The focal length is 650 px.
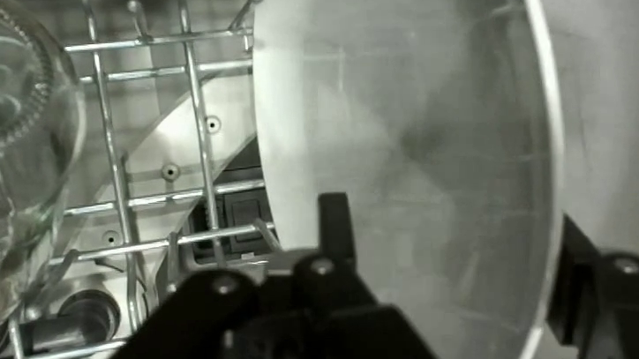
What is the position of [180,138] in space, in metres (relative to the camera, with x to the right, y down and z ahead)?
(-0.069, -0.020, 0.321)

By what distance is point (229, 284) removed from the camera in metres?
0.118

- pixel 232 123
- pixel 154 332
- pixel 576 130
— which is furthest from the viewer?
pixel 232 123

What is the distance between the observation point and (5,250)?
17.5 centimetres

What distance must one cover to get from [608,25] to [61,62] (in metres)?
0.146

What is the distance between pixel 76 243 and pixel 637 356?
0.274 meters

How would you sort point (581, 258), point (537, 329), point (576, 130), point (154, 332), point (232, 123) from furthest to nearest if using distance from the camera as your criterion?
point (232, 123) > point (576, 130) > point (537, 329) > point (581, 258) > point (154, 332)

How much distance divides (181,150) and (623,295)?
0.244 m

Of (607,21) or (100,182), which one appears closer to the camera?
(607,21)

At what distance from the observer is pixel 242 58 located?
31.8cm

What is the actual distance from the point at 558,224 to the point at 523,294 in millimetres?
31

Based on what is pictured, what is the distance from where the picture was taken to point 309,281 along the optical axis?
120mm

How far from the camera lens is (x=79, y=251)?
295 millimetres

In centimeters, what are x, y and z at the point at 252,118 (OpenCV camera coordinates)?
(-3.4, -3.1, 32.8)

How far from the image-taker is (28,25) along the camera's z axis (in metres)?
0.172

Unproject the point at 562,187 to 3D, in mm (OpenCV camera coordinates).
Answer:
(53, 2, 140)

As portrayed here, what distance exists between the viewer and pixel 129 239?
0.300 meters

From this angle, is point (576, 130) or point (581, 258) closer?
point (581, 258)

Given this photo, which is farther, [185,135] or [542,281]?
[185,135]

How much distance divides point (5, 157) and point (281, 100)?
0.459 feet

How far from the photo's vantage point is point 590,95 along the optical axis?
181 mm

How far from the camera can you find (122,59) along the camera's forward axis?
0.303 metres

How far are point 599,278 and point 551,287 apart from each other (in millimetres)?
21
